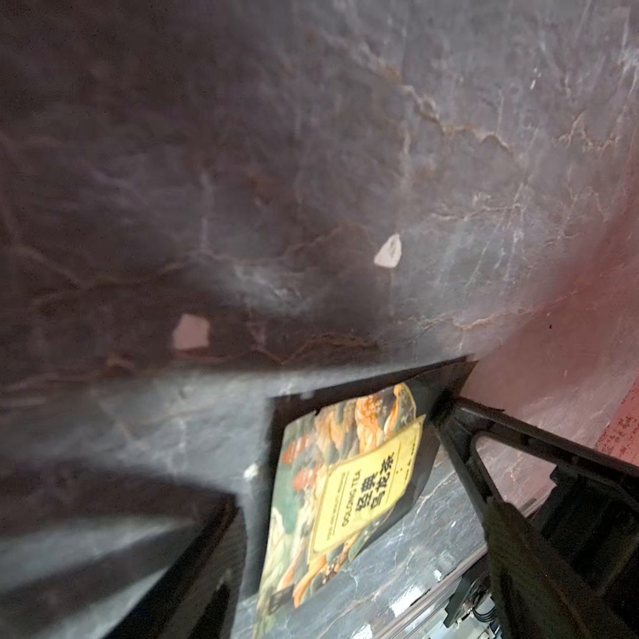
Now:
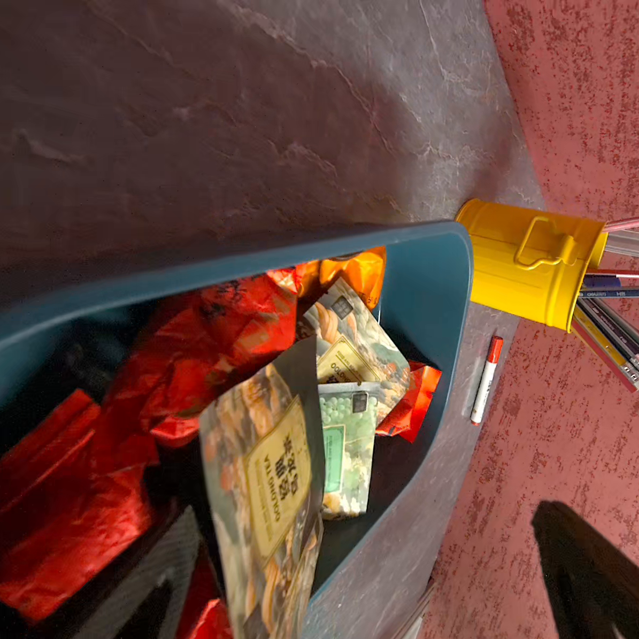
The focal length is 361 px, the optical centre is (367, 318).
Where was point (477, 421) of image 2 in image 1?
out of view
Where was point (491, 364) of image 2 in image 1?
out of view
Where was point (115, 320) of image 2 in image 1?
out of view
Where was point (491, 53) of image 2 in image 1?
out of view
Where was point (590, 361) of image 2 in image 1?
out of view
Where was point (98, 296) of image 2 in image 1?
moved
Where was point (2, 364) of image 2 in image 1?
out of view
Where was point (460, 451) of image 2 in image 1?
out of view
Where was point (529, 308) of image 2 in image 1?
out of view
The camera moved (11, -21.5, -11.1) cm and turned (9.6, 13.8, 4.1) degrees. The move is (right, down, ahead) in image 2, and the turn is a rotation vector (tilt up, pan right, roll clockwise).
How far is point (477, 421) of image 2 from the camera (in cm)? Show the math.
Same point in image 1: out of view, so can't triangulate
Estimated depth: about 58.8 cm
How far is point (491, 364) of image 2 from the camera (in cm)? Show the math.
Same point in image 1: out of view, so can't triangulate
Estimated depth: about 56.2 cm
